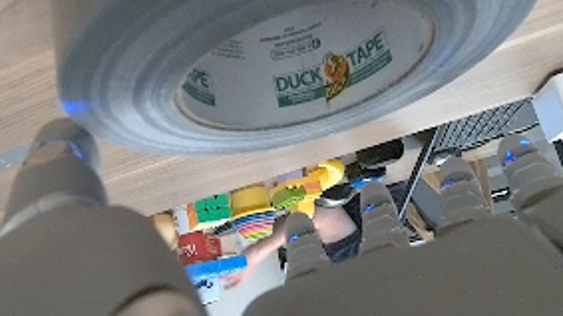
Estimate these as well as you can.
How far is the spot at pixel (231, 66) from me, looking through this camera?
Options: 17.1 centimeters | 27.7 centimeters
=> 17.1 centimeters
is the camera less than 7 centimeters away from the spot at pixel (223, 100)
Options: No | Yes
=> No
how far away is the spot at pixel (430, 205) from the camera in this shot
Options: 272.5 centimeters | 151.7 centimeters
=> 151.7 centimeters
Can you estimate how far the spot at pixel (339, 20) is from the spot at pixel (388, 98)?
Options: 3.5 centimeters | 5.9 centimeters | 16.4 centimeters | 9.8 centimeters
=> 3.5 centimeters
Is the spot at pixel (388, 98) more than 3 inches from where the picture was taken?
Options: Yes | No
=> Yes
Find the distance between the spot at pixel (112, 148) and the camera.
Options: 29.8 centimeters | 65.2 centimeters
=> 29.8 centimeters
